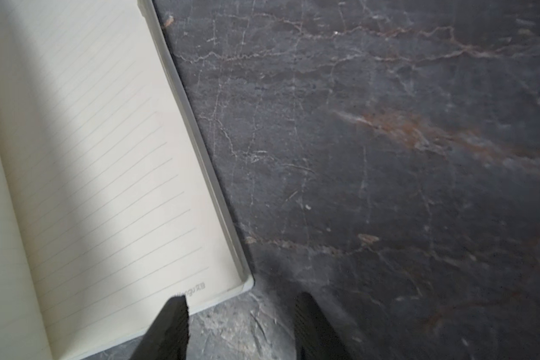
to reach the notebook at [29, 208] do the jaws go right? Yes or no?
no
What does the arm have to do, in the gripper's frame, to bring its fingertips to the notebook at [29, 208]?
left: 138 mm, down: 25 mm, forward: 91 mm
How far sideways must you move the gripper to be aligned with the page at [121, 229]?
left: 63 mm
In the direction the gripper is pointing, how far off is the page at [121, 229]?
approx. 58 mm
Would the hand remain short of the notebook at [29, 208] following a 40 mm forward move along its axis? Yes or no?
yes
